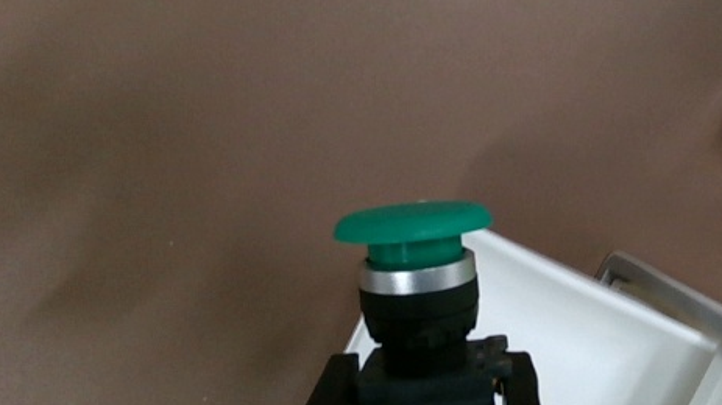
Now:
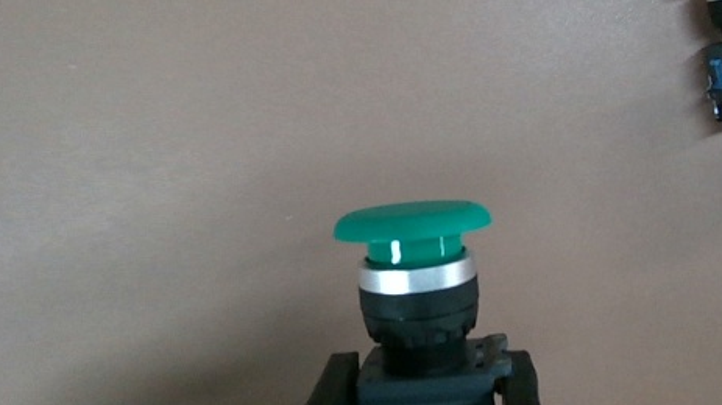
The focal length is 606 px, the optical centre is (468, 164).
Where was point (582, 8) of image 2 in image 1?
out of view
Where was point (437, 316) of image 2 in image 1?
moved
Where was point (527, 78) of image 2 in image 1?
out of view
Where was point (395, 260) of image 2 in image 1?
moved
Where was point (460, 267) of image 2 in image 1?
moved
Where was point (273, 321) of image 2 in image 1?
[420, 10]
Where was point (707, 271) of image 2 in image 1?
out of view
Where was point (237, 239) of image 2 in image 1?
out of view
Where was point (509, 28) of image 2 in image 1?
out of view
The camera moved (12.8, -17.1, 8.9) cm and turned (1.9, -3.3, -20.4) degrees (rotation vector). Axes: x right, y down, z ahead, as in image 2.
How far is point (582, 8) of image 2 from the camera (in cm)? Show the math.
Match in image 1: out of view, so can't triangulate
Depth ≈ 29.8 cm
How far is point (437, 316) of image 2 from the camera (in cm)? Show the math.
Match in image 1: it moved, so can't triangulate
Depth ≈ 13.7 cm
